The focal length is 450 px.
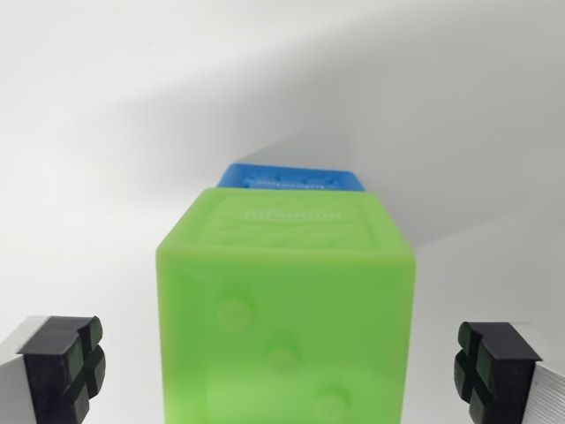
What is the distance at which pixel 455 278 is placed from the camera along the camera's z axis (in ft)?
0.671

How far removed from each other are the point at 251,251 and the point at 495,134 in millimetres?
137

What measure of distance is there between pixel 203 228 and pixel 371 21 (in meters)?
0.116

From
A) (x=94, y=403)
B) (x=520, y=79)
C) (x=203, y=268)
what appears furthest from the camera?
(x=94, y=403)

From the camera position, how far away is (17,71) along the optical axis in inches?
7.09

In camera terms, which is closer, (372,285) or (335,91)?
(372,285)

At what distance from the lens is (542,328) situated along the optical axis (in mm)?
212

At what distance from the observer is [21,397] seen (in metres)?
0.087

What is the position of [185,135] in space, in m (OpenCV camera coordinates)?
(-0.043, -0.033, 0.187)

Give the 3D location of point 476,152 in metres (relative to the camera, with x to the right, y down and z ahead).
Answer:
(0.078, -0.026, 0.188)

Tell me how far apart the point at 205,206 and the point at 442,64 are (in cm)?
11.6

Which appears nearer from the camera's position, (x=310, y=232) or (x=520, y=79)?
(x=310, y=232)

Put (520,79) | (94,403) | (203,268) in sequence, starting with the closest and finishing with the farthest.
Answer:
(203,268), (520,79), (94,403)

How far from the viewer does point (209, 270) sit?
0.092 metres

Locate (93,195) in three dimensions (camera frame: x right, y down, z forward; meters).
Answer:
(-0.085, -0.008, 0.195)

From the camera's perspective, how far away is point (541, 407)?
0.087 metres

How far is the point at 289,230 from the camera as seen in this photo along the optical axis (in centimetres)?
10.6

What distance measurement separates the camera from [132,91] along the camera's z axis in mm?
182

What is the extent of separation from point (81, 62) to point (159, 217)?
0.069 metres

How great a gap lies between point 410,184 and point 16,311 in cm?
19.0

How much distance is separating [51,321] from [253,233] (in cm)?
5.0

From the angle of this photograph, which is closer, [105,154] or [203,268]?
[203,268]

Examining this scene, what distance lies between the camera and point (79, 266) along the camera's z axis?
8.04 inches
